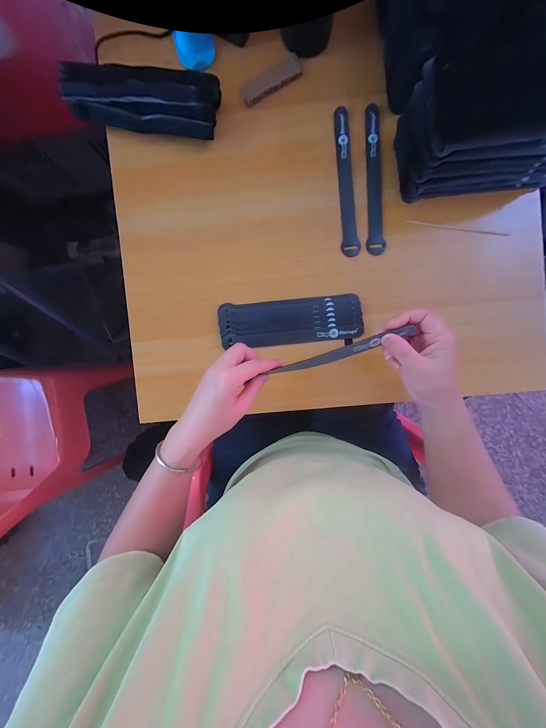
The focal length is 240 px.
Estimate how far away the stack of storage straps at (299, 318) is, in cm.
34.1
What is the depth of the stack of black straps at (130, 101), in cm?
32.2
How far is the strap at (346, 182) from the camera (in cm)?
33.7
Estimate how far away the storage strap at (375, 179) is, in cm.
33.3
